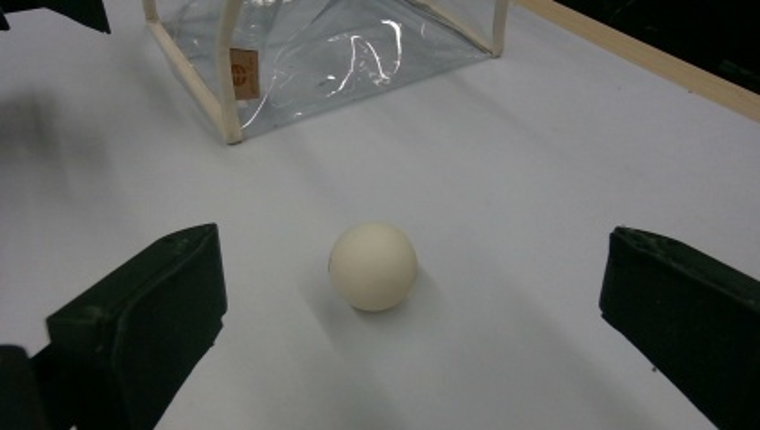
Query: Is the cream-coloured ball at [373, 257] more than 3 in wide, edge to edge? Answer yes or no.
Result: No.
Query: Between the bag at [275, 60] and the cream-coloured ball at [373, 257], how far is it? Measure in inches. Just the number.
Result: 9
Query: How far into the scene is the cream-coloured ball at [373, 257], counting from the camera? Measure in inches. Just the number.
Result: 6
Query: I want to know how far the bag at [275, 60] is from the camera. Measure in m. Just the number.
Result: 0.33
